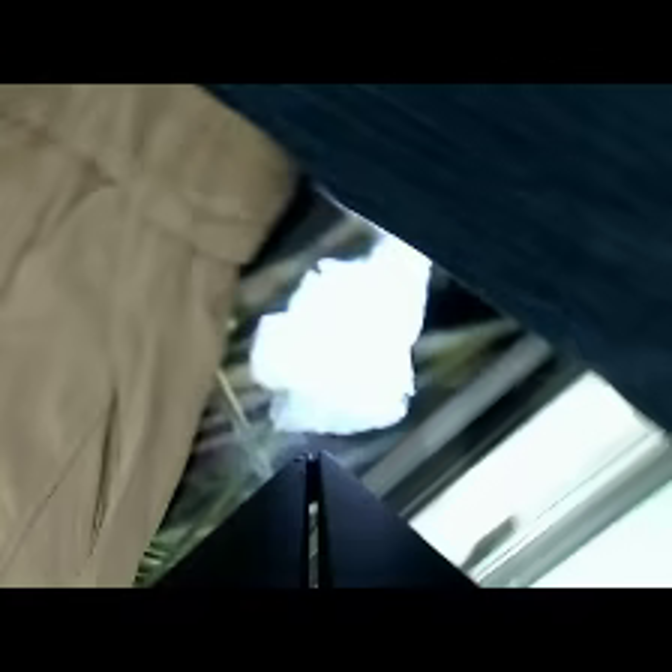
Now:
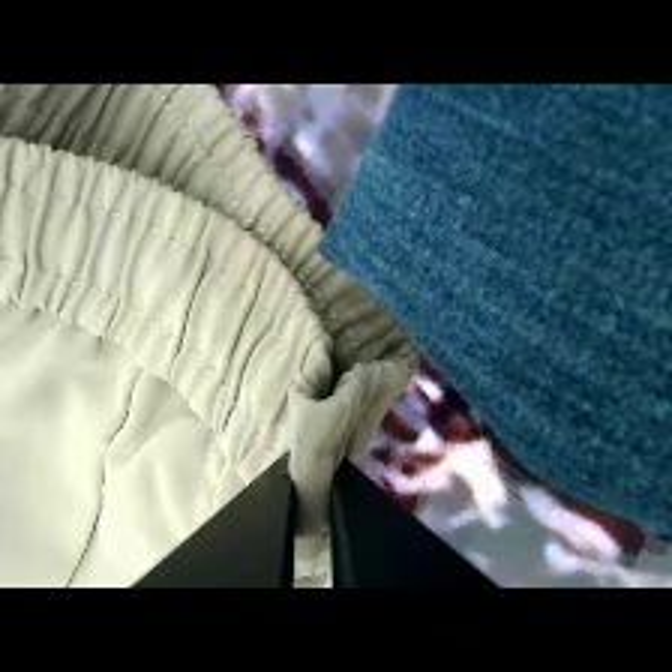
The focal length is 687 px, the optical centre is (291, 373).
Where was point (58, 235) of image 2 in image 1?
out of view
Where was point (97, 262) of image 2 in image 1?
out of view
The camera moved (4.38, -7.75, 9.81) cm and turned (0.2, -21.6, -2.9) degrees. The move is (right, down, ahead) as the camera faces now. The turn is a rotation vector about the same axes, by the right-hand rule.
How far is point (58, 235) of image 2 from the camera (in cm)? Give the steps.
In image 1: out of view, so can't triangulate
Estimated depth ≈ 19.1 cm
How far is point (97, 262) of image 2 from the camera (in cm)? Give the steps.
In image 1: out of view, so can't triangulate
Estimated depth ≈ 18.9 cm
